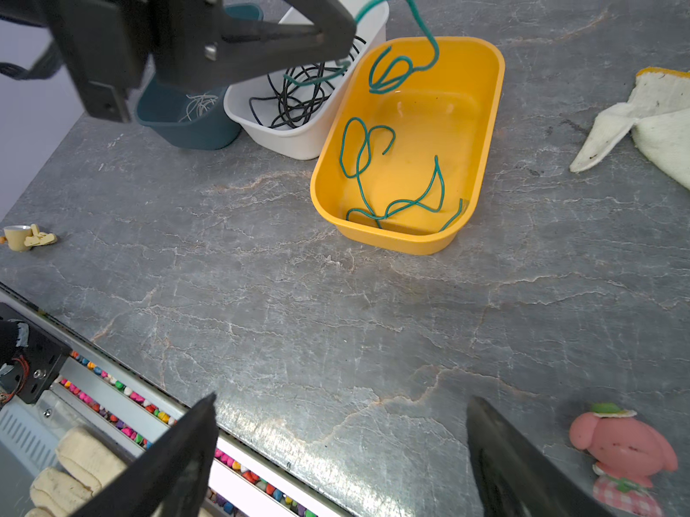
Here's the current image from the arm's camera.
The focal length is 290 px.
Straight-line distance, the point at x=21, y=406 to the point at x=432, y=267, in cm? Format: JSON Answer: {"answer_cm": 54.0}
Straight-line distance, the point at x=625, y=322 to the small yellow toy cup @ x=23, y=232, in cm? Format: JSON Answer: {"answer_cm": 79.3}
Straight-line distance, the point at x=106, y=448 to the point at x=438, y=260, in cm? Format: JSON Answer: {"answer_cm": 40.9}
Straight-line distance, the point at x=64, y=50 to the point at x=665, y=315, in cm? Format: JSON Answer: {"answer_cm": 40.7}
